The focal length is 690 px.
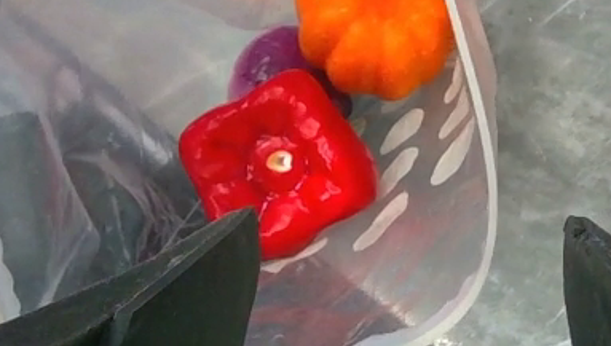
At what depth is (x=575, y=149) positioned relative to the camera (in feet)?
1.200

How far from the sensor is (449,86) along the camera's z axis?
32.9 cm

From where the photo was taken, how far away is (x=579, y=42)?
36.9cm

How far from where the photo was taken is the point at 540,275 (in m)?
0.369

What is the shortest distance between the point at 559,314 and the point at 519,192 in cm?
7.1

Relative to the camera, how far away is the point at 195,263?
0.385 ft

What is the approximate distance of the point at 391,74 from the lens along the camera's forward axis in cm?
31.5

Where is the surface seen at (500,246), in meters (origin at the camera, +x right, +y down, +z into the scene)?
(0.110, 0.042, 0.380)

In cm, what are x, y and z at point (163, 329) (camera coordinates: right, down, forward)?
(-1.9, 2.2, 10.4)

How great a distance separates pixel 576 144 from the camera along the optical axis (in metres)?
0.366

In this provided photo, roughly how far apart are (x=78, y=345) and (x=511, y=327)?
12.87 inches

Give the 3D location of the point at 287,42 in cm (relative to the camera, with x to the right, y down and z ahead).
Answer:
(-0.7, -6.1, 32.9)

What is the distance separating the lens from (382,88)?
1.052ft

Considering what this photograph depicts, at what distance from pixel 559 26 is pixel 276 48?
6.55 inches

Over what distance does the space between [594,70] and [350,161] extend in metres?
0.177

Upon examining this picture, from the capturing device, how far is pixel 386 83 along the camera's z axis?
318 millimetres
